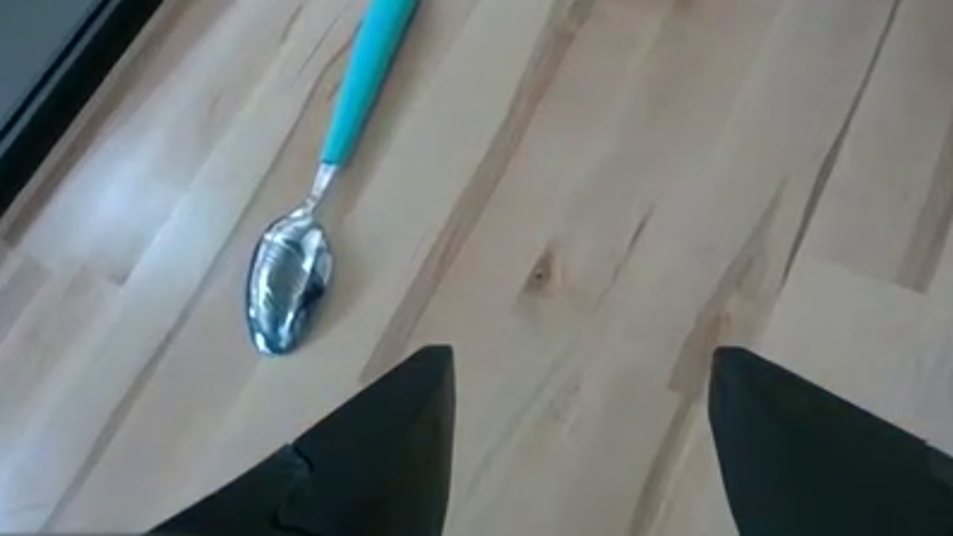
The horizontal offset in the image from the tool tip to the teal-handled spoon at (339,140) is 8.8 centimeters left.
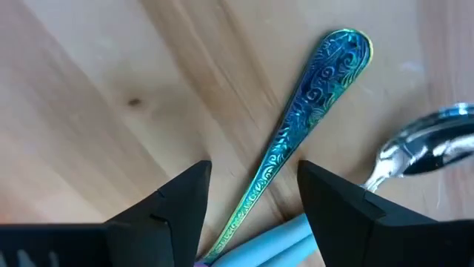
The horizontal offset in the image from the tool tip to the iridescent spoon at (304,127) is 1.6 centimeters right.
